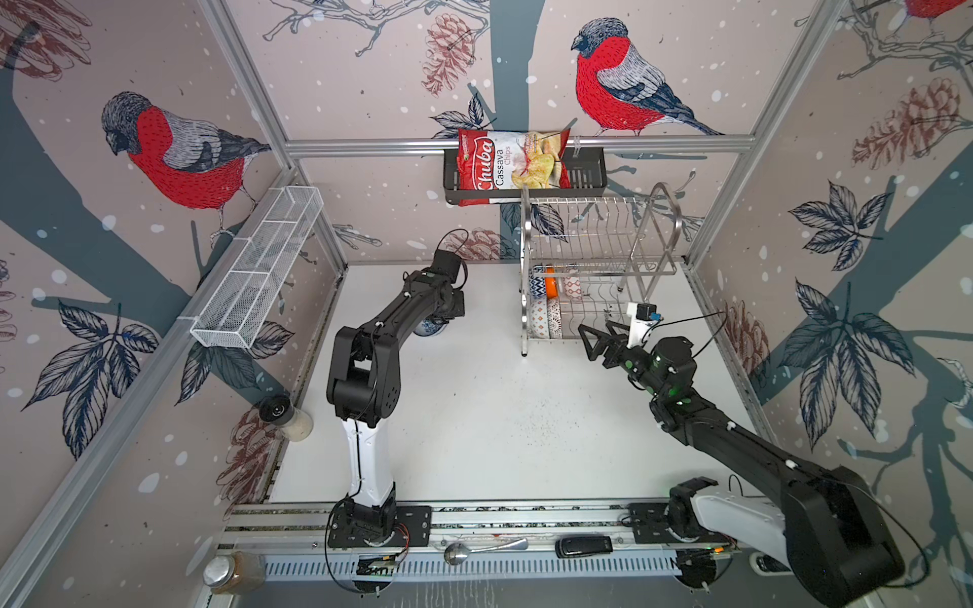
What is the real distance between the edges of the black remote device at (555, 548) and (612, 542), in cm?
11.3
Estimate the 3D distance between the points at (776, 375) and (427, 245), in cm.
105.9
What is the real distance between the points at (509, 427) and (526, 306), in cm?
29.8
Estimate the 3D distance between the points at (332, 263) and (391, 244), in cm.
21.7
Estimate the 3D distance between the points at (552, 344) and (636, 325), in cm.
28.8
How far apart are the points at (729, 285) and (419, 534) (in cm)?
106.9
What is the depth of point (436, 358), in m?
1.009
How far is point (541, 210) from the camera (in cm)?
116.4
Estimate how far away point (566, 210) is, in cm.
114.3
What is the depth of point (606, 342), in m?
0.722
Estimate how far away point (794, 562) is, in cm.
43.9
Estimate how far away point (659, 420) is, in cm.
65.0
